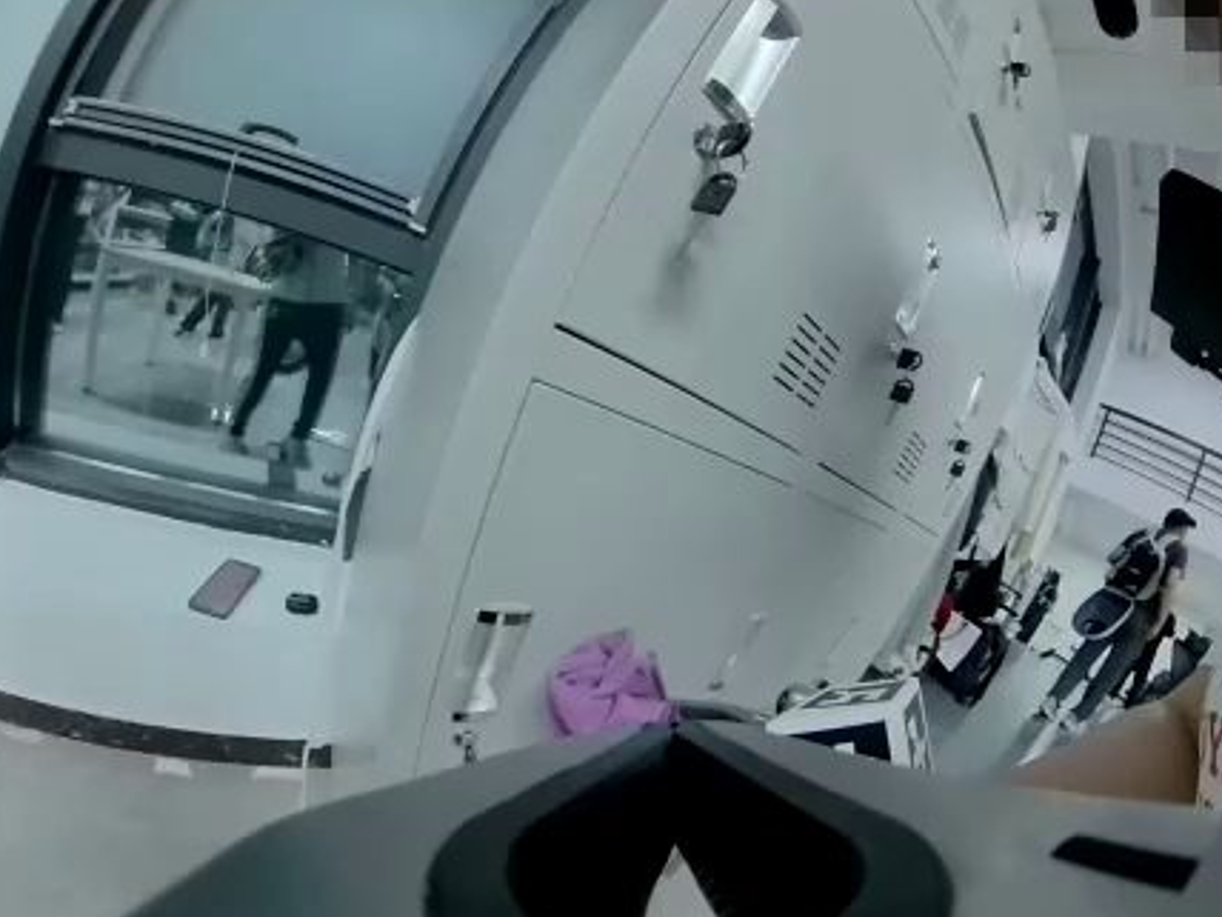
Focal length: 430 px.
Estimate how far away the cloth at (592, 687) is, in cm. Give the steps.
True size ≈ 7.3 cm
Opposite edges: (546, 699), (660, 672)
Apparent size = √((660 - 546)² + (699 - 672)²) = 117 px
Distance from the camera = focal length × true size / apparent size = 430 × 7.3 / 117 = 26.8 cm
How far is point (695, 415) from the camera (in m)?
0.298
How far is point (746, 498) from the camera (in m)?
0.371
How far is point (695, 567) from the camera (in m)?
0.371
